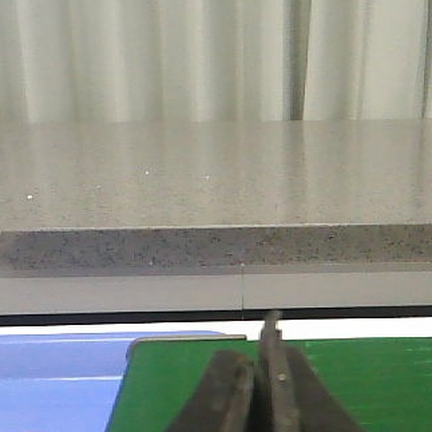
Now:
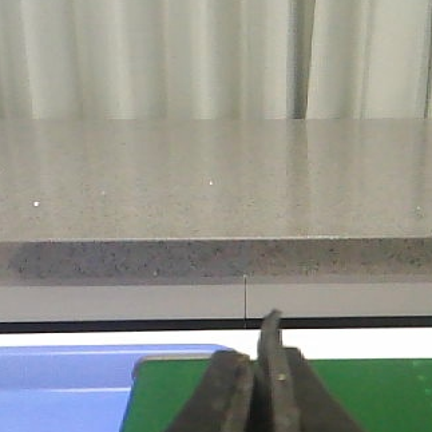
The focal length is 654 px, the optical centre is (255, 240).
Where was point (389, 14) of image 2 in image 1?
[385, 15]
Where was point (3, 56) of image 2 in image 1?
out of view
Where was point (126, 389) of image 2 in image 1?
[118, 377]
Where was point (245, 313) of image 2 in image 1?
[242, 304]
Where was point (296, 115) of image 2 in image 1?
[293, 116]
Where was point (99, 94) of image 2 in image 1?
[95, 97]
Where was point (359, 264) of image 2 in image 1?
[358, 251]
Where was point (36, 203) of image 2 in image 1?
[30, 197]
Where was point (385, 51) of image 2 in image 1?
[382, 53]
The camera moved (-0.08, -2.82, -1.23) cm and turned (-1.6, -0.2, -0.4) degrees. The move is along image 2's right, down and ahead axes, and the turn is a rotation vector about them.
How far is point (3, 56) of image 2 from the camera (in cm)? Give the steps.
In image 1: out of view, so can't triangulate
Estimated depth ≈ 117.9 cm
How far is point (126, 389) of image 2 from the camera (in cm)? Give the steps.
In image 1: (118, 377)
Lens distortion: small
Without the rotation = (118, 377) rotated by (1.6, 0.2, 0.4) degrees = (120, 357)
Parallax in y = 357 − 389 = -32 px
Pixels from centre = 357 − 240 = 117 px
Depth = (focal length × move down − pixels from centre × move ahead) / parallax = (654 × (-2.82) − 117 × (-1.23)) / (-32) = (-1844.28 − (-143.91)) / (-32) = -1700.37 / (-32) = 53.1 cm
